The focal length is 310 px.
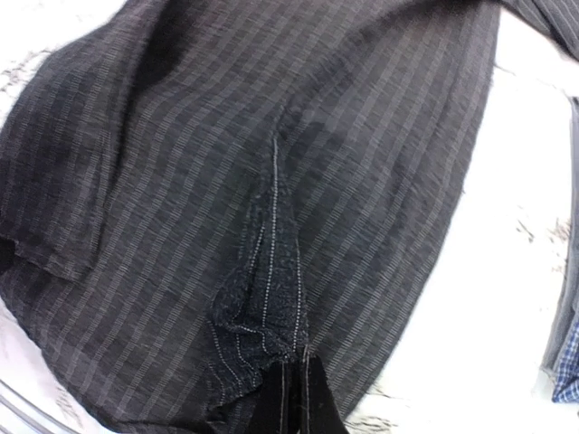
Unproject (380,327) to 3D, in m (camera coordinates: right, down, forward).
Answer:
(0.046, 0.053, 0.136)

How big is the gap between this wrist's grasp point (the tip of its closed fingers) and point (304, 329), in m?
0.017

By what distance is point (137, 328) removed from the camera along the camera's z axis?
0.438 ft

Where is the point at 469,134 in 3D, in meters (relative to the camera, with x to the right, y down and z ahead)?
(0.103, -0.044, 0.146)

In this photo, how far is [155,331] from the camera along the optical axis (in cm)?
13.3

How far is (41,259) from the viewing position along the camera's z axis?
133mm

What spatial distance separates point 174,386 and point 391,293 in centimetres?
11.3

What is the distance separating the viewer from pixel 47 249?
0.134 meters

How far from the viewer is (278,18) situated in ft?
0.539

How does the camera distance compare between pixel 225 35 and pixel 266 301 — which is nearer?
pixel 266 301

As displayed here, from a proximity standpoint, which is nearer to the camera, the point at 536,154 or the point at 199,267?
the point at 199,267

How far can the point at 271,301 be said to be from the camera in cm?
11.2

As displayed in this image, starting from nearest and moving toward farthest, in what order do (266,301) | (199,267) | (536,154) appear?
1. (266,301)
2. (199,267)
3. (536,154)

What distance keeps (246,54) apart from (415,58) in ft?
0.331

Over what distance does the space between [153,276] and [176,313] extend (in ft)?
0.068

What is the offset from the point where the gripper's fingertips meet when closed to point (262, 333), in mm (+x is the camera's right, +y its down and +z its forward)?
(-8, -8, 16)

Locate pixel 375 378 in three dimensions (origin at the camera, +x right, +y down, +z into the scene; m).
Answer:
(0.046, 0.081, 0.135)

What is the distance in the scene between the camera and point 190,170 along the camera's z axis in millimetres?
142

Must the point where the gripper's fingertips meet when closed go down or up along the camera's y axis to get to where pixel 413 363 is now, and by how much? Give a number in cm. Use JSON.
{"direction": "down", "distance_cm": 2.5}

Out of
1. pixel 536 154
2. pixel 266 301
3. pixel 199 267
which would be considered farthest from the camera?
pixel 536 154

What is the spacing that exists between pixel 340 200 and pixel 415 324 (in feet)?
0.246

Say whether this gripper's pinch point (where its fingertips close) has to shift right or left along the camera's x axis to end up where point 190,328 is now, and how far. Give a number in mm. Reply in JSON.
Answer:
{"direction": "left", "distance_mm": 44}

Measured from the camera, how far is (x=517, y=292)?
0.146 m

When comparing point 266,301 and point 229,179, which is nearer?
point 266,301

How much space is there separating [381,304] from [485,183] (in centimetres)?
9.6

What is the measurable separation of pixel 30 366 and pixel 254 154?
0.615 feet

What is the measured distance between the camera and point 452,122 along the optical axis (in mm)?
149
